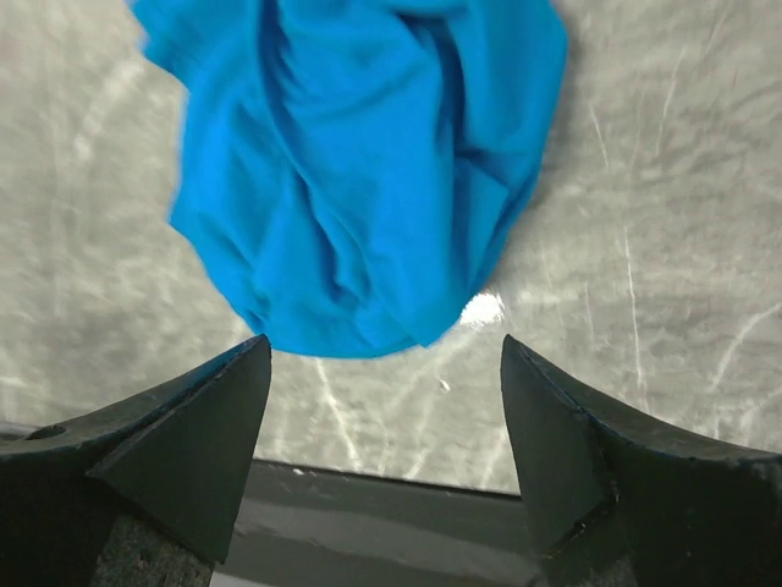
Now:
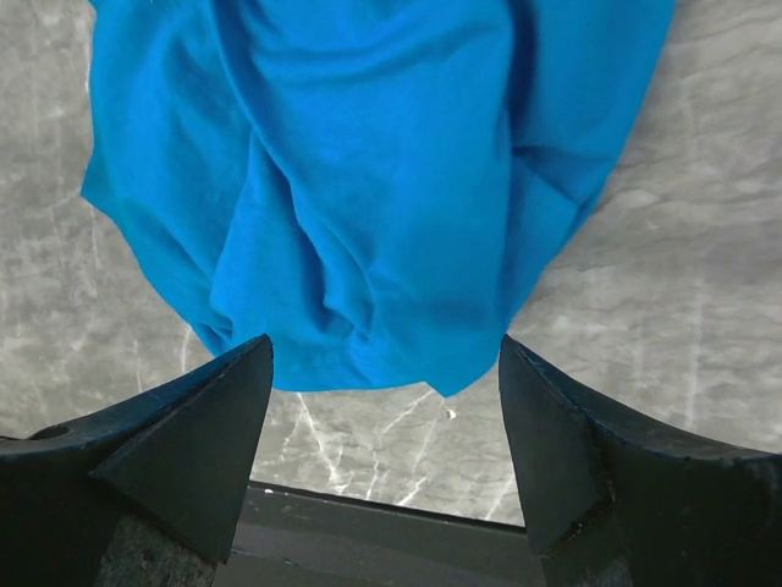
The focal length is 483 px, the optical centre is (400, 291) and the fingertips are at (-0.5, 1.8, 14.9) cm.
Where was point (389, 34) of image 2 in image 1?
[368, 79]
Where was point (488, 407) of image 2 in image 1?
[474, 377]
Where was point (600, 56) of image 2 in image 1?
[509, 83]
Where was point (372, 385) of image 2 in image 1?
[373, 349]
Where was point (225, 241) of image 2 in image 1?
[264, 237]
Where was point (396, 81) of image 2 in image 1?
[374, 109]
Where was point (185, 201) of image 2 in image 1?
[238, 210]
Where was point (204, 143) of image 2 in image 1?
[254, 170]
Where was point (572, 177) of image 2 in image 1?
[506, 171]
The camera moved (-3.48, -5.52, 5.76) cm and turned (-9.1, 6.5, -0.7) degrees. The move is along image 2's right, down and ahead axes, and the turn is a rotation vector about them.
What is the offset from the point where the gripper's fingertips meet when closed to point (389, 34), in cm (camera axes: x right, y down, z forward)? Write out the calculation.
In image 1: (368, 79)
Lens distortion: small
Corrected for the turn = (368, 79) rotated by (9.1, -6.5, 0.7) degrees = (310, -25)
Shift in x = 310 - 389 = -79 px
Pixels from centre = 310 - 400 = -90 px
Depth = (focal length · move right - pixels from centre · move ahead) / shift = (483 · (-3.48) - (-90) · 5.76) / (-79) = (-1680.84 - (-518.4)) / (-79) = -1162.44 / (-79) = 14.7 cm
Right of the camera = (x - centre x) · depth / focal length = (389 - 400) · 14.7 / 483 = -0.3 cm
Down from the camera = (y - centre y) · depth / focal length = (34 - 291) · 14.7 / 483 = -7.8 cm
Offset = (right, down, depth) - fingertips = (-0.3, -7.8, 14.7) - (-0.5, 1.8, 14.9) = (0.2, -9.6, -0.2) cm
Between the fingers? no
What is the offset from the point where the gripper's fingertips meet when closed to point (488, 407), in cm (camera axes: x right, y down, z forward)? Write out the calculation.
In image 1: (474, 377)
Lens distortion: small
Corrected for the turn = (474, 377) rotated by (9.1, -6.5, 0.7) degrees = (417, 299)
Shift in y = 299 - 407 = -108 px
Pixels from centre = 299 - 291 = 8 px
Depth = (focal length · move down - pixels from centre · move ahead) / shift = (483 · (-5.52) - 8 · 5.76) / (-108) = (-2666.16 - 46.08) / (-108) = -2712.24 / (-108) = 25.1 cm
Right of the camera = (x - centre x) · depth / focal length = (488 - 400) · 25.1 / 483 = 4.6 cm
Down from the camera = (y - centre y) · depth / focal length = (407 - 291) · 25.1 / 483 = 6.0 cm
Offset = (right, down, depth) - fingertips = (4.6, 6.0, 25.1) - (-0.5, 1.8, 14.9) = (5.1, 4.2, 10.2) cm
Between the fingers? no
